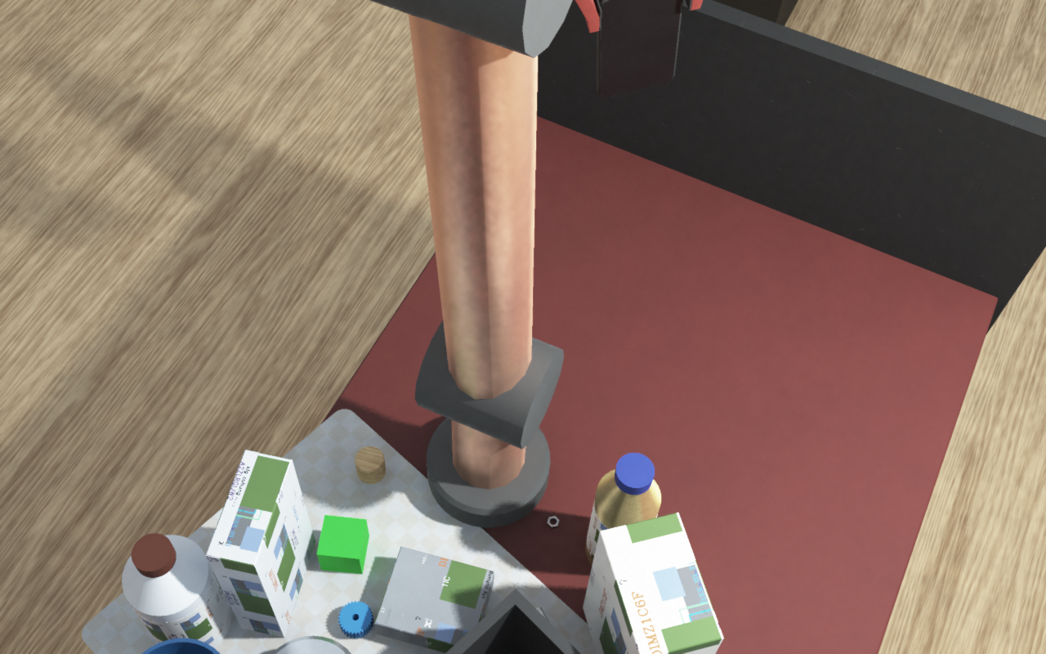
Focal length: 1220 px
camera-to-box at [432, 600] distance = 101.2 centimeters
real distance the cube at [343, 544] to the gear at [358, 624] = 6.7 centimeters
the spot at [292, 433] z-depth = 205.3 centimeters
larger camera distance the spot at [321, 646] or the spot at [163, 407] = The spot at [163, 407]
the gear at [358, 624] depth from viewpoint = 101.4 centimeters
